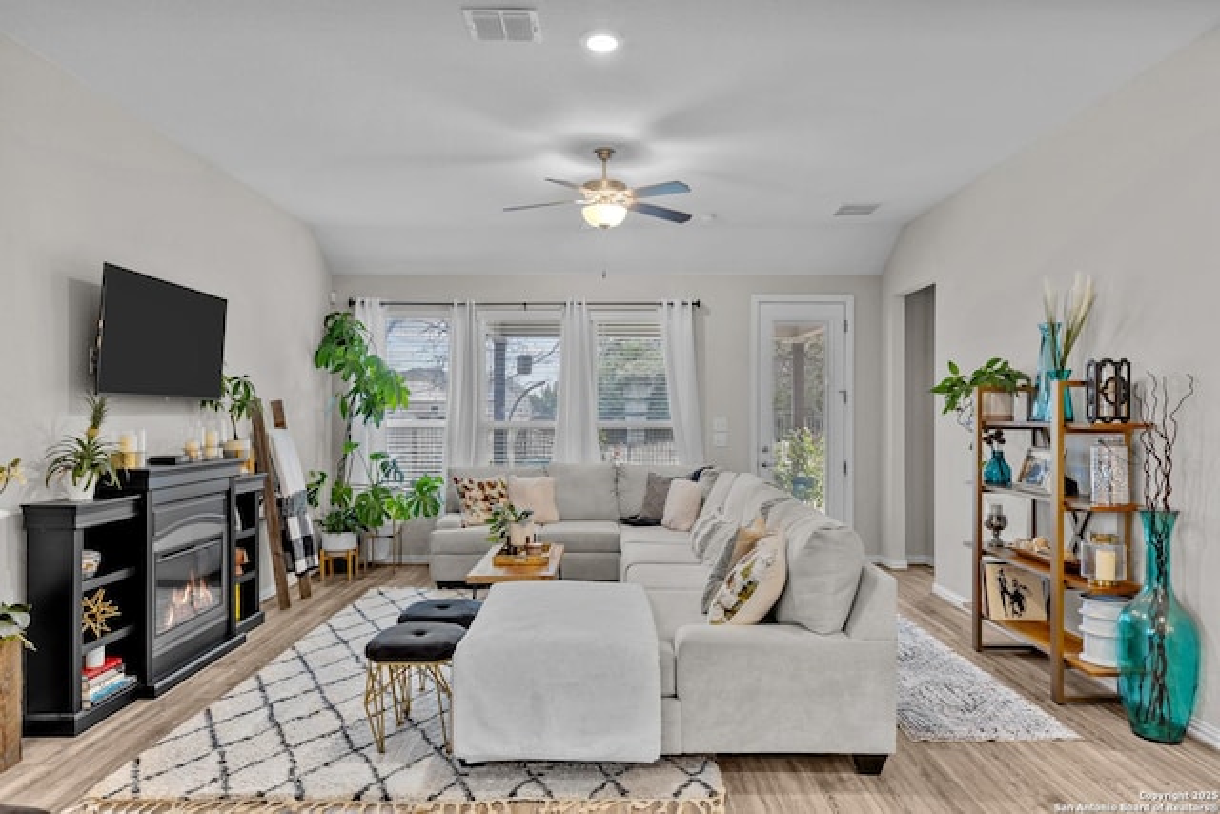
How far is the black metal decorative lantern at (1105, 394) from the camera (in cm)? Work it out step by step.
Endpoints: (1108, 357), (1108, 423)
True size ≈ 28.6 cm
Apparent size = 423 − 357 = 66 px
Focal length ≈ 800 px
Depth = focal length × true size ÷ apparent size = 800 × 28.6 ÷ 66 = 346.7 cm
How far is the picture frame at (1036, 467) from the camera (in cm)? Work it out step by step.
Endpoints: (1035, 447), (1035, 491)
True size ≈ 23.1 cm
Apparent size = 491 − 447 = 44 px
Depth = focal length × true size ÷ apparent size = 800 × 23.1 ÷ 44 = 420.0 cm
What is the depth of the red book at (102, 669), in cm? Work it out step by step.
Endpoints: (82, 673), (122, 660)
True size ≈ 18.0 cm
Apparent size = √((122 − 82)² + (673 − 660)²) = 42 px
Depth = focal length × true size ÷ apparent size = 800 × 18.0 ÷ 42 = 342.9 cm
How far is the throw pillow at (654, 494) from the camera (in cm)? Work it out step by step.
Endpoints: (661, 474), (649, 519)
True size ≈ 37.2 cm
Apparent size = √((661 − 649)² + (519 − 474)²) = 47 px
Depth = focal length × true size ÷ apparent size = 800 × 37.2 ÷ 47 = 633.2 cm
